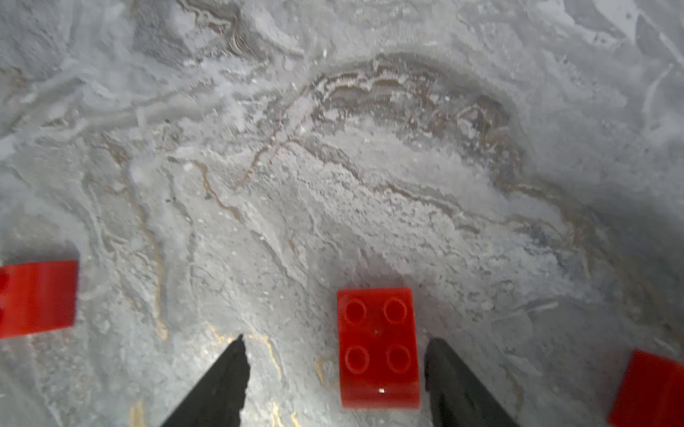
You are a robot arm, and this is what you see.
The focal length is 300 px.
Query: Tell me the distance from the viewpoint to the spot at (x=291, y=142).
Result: roughly 15.8 cm
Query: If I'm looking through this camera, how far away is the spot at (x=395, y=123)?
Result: roughly 15.5 cm
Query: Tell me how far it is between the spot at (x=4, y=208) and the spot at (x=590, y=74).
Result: roughly 32.9 cm
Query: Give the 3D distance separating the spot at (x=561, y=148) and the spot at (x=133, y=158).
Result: roughly 22.8 cm
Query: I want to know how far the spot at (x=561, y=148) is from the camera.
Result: roughly 14.7 cm
